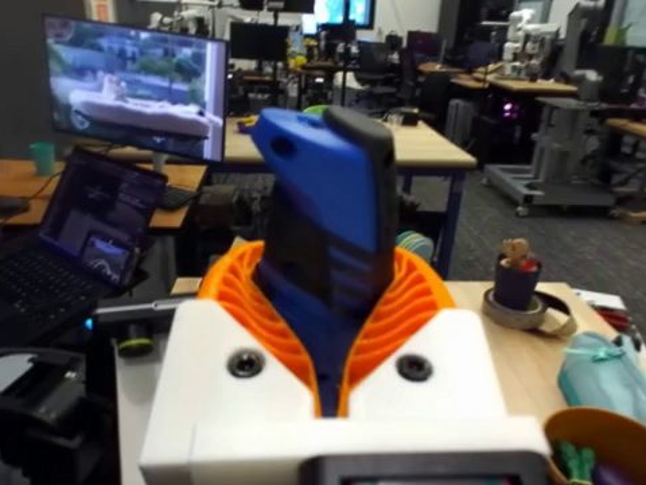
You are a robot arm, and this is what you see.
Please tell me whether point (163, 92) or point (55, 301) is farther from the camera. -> Point (163, 92), it's more distant.
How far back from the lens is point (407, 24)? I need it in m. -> Close to 6.93 m.
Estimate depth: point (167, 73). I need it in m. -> 1.47 m, roughly.
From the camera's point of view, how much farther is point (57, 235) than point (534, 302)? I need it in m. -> By about 0.14 m.
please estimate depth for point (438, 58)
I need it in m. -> Around 6.80 m.
